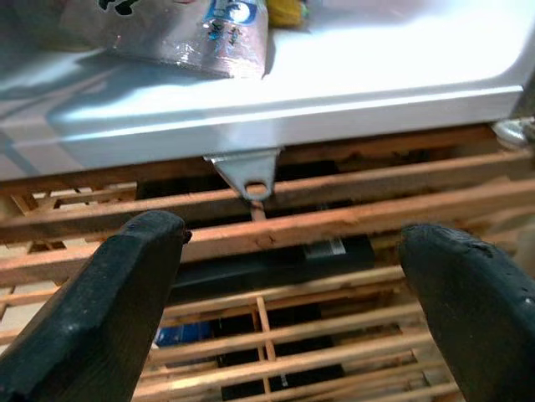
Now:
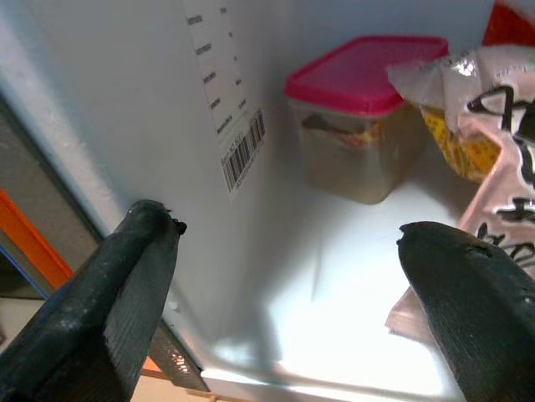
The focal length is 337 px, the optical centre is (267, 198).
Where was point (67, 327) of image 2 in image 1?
on the gripper
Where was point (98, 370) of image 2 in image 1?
on the gripper
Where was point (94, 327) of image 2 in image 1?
on the gripper
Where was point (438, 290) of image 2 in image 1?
on the gripper
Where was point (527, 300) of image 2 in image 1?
on the gripper
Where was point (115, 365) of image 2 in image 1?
on the gripper
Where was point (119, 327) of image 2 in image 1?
on the gripper
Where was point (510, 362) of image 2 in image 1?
on the gripper
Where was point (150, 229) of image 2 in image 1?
on the gripper
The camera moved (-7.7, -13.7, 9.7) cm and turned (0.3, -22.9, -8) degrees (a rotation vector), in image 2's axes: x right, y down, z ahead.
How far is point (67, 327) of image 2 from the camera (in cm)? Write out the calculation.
Same point in image 1: it moves with the camera, so can't triangulate
Depth by eye ≈ 5.5 cm
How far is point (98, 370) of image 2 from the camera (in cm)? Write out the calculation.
Same point in image 1: it moves with the camera, so can't triangulate
Depth by eye ≈ 5.9 cm
